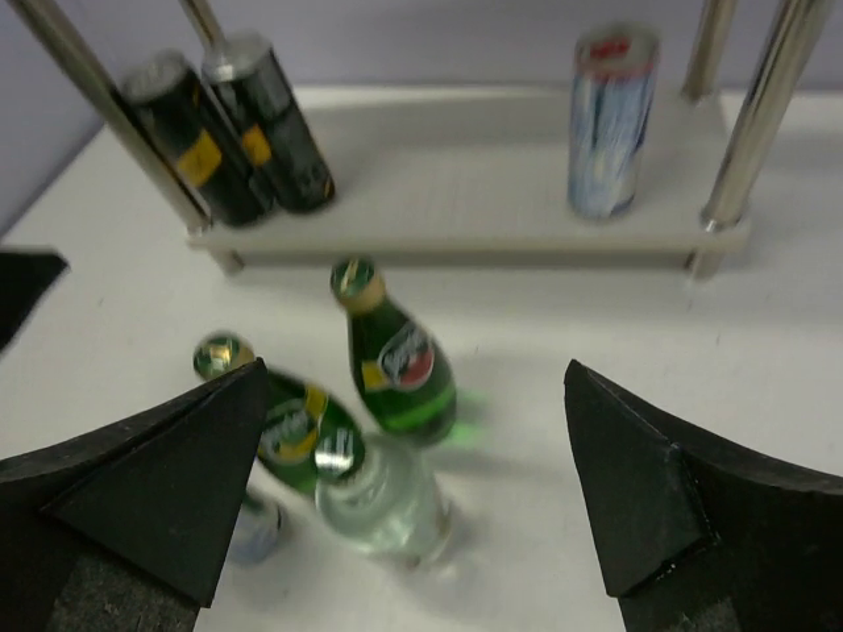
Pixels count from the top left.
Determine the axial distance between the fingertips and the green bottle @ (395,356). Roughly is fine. 95 mm
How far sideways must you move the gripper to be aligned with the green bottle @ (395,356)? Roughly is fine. Left 17 mm
